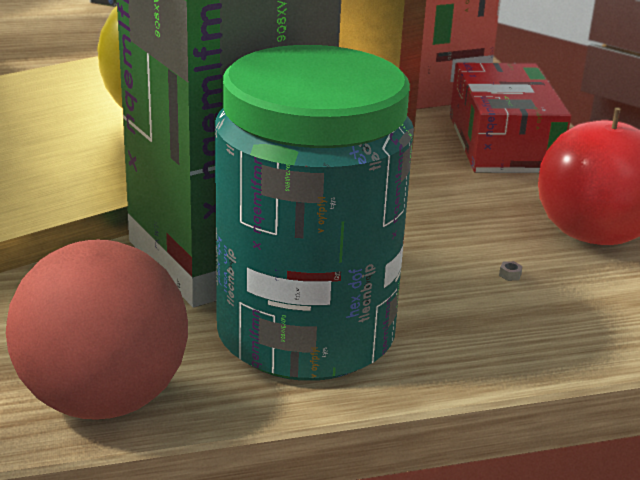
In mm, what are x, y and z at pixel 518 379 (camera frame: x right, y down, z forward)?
(82, 57, 446)

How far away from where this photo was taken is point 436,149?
639 mm

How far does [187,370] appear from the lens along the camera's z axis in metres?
0.44

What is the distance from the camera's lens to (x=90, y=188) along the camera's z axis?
1.783ft

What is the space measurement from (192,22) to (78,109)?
9.06 inches

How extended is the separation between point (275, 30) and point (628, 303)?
206 mm

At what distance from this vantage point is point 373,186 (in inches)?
15.63

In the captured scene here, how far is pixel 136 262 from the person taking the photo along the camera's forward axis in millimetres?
392

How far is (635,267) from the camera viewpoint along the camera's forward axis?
52.9 centimetres

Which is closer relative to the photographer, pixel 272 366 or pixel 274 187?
pixel 274 187

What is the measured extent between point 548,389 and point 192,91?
0.19 meters

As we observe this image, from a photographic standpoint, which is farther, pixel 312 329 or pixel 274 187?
pixel 312 329

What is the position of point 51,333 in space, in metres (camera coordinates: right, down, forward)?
(-0.093, 0.032, 0.375)

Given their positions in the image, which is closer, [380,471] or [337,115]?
[337,115]

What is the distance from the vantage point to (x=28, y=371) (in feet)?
1.26

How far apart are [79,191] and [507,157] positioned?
237 millimetres

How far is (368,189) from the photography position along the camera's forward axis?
39.6cm
